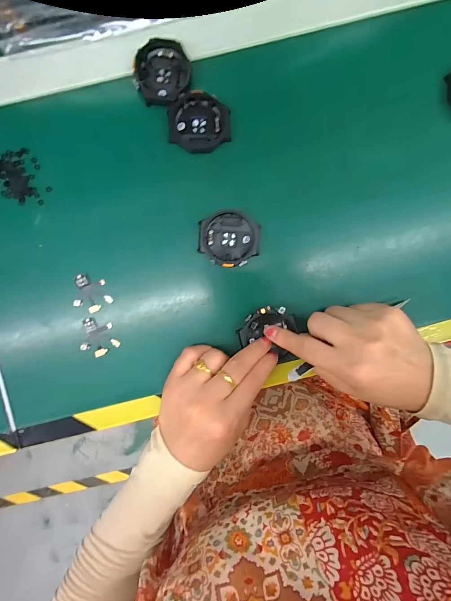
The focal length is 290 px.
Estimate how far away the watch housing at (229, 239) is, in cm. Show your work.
Endpoints: (198, 239), (260, 239)
Actual size ≈ 5.5 cm
Apparent size = 260 - 198 = 62 px
Depth = focal length × actual size / apparent size = 290 × 5.5 / 62 = 25.7 cm
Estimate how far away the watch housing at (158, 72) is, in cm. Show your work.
Endpoints: (162, 38), (162, 106)
Actual size ≈ 5.9 cm
Apparent size = 106 - 38 = 68 px
Depth = focal length × actual size / apparent size = 290 × 5.9 / 68 = 25.2 cm
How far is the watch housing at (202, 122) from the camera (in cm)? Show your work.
Endpoints: (168, 122), (230, 122)
Actual size ≈ 5.5 cm
Apparent size = 230 - 168 = 62 px
Depth = focal length × actual size / apparent size = 290 × 5.5 / 62 = 25.7 cm
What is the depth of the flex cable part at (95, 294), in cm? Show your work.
Endpoints: (73, 301), (113, 301)
Actual size ≈ 3.6 cm
Apparent size = 113 - 73 = 40 px
Depth = focal length × actual size / apparent size = 290 × 3.6 / 40 = 26.1 cm
